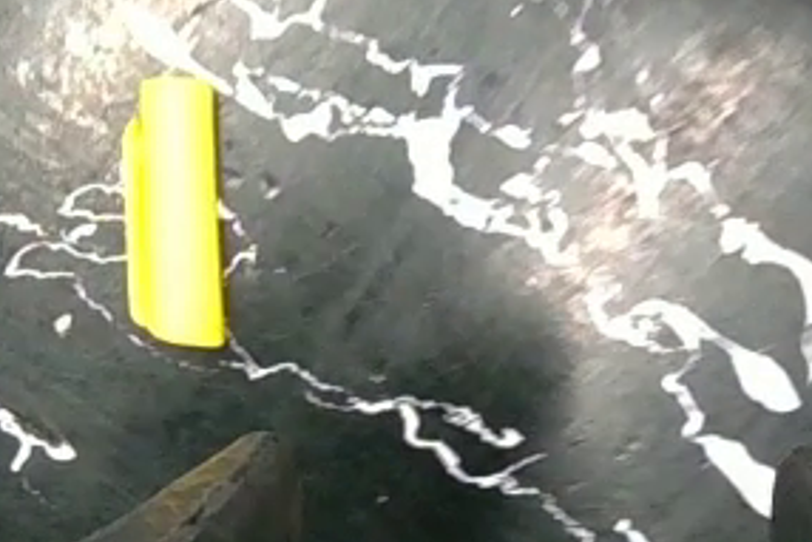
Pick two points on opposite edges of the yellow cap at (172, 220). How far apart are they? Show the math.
True size ≈ 4.2 cm
Edges: (165, 77), (179, 343)
Size in pixels = √((179 - 165)² + (343 - 77)²) = 266 px
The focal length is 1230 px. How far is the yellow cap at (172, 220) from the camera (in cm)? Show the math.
Depth = focal length · true size / size in pixels = 1230 · 4.2 / 266 = 19.4 cm
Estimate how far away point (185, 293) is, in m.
0.19
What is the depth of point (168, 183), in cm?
19.2
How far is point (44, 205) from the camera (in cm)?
19.6
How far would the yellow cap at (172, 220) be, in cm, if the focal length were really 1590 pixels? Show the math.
Depth = focal length · true size / size in pixels = 1590 · 4.2 / 266 = 25.1 cm
